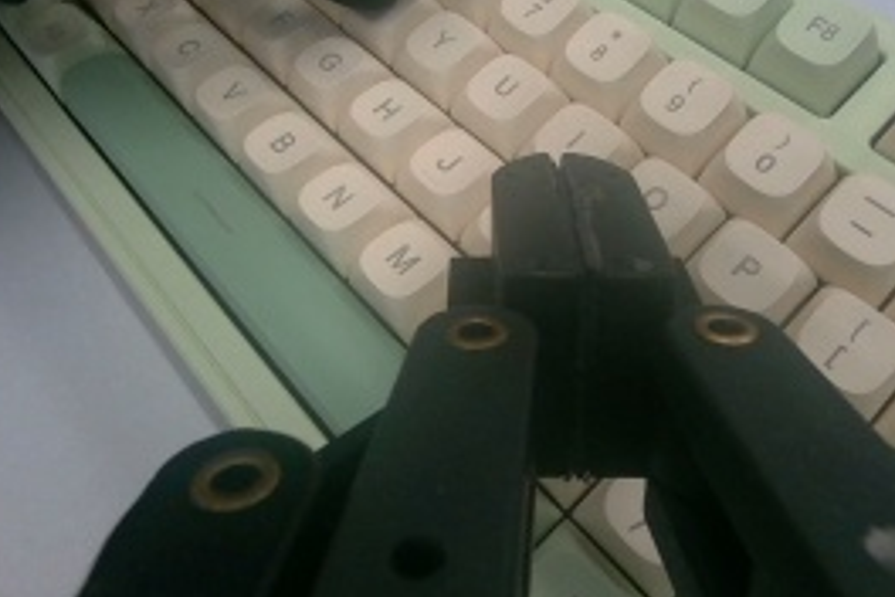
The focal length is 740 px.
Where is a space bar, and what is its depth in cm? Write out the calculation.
Location: (327, 347)
Edge pixels: (195, 265), (265, 200)
Span in the image = sqrt((265 - 195)^2 + (265 - 200)^2) = 96 px
Actual span ≈ 1.7 cm
Depth = focal length * actual span / span in the image = 740 * 1.7 / 96 = 13.1 cm
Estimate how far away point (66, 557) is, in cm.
13.5
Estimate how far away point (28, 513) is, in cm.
14.0
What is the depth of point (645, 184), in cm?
13.0
